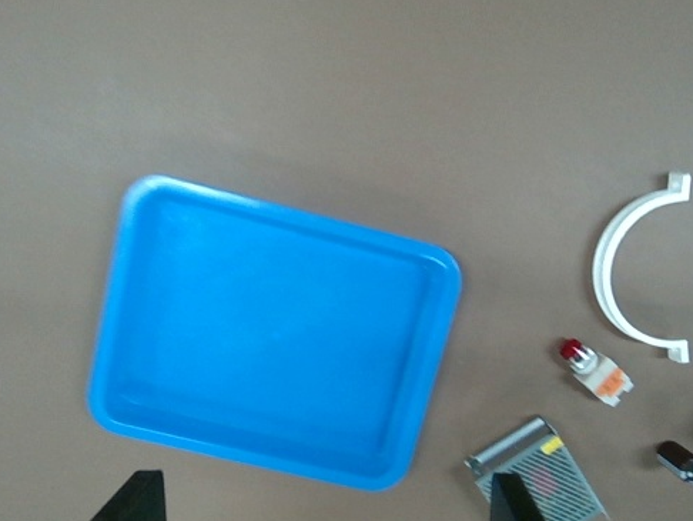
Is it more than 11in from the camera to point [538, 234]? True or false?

True

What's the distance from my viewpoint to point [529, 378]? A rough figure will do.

The range from the camera to point [529, 378] is 23in.

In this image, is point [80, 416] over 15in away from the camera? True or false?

True

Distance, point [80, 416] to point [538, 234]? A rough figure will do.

The vector from point [80, 416] to point [538, 234] has a length of 20in.

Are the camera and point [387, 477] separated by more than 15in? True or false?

True

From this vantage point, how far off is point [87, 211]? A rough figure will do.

The z-distance from the camera to point [87, 211] is 22in.

